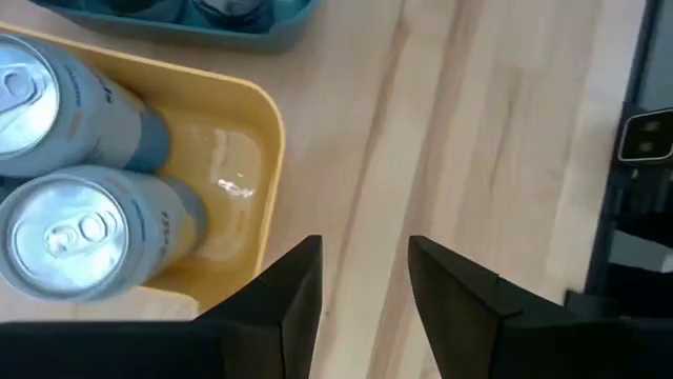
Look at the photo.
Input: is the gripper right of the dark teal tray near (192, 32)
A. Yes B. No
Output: A
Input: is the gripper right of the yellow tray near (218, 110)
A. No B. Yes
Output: B
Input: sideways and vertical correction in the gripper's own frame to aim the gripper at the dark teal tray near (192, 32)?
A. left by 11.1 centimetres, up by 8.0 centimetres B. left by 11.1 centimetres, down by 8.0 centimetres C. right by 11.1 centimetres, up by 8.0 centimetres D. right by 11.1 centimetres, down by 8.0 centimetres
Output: A
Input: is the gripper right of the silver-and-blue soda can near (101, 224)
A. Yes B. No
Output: A
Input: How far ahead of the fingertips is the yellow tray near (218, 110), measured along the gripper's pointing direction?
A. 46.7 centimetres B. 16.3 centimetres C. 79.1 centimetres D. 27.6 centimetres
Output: B
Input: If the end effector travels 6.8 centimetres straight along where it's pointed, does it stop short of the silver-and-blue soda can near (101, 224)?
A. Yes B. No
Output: B
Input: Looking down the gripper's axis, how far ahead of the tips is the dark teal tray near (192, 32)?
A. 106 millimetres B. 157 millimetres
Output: B
